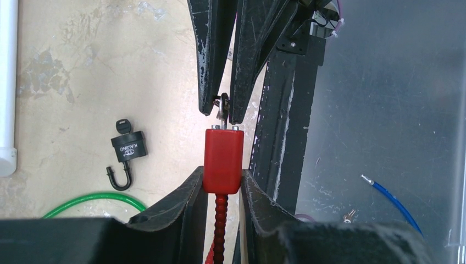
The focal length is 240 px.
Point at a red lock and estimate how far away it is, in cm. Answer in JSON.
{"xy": [223, 139], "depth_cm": 11.0}
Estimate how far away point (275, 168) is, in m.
0.491
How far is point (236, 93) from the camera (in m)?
0.115
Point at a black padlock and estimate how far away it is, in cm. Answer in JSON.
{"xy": [127, 143], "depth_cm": 43.5}
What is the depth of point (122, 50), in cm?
47.7
